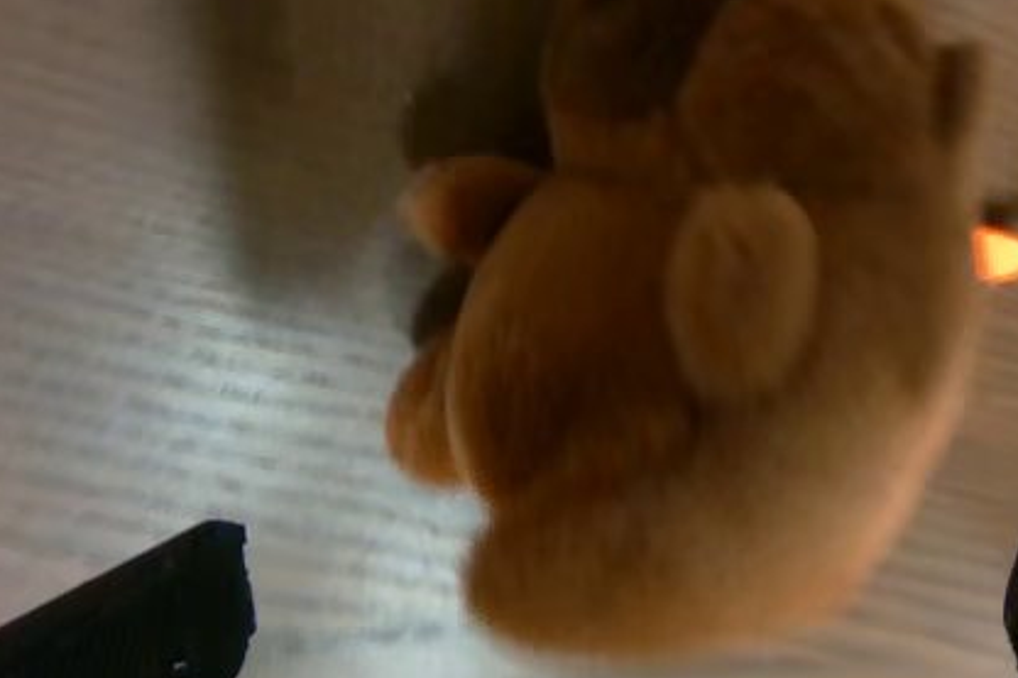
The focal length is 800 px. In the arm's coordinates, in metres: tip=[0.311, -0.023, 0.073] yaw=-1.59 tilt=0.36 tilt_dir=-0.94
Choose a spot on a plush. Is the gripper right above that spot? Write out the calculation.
Plush: pixel (686, 390)
Where the gripper would land: (606, 557)
Gap right in the image ~ 0.010 m
Gap up in the image ~ 0.020 m
Image right, in the arm's axes = (cos(yaw), sin(yaw)) = (cos(-1.59), sin(-1.59)) = (-0.019, -1.000)
Image up, in the arm's axes = (-sin(yaw), cos(yaw)) = (1.000, -0.019)
Move = gap right * image right + gap up * image up = 0.010 * (-0.019, -1.000) + 0.020 * (1.000, -0.019) = (0.020, -0.010) m
New position = tip + move = (0.311, -0.023) + (0.020, -0.010) = (0.331, -0.033) m
Distance to move = sqrt(0.020**2 + (-0.010)**2) = 0.022 m
Lined up (within 0.02 m)? 0.022 >= 0.02, so no
